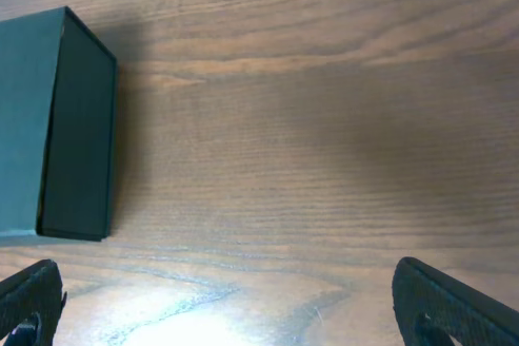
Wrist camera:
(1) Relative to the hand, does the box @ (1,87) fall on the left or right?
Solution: left
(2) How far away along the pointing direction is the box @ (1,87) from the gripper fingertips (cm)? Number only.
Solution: 18.5
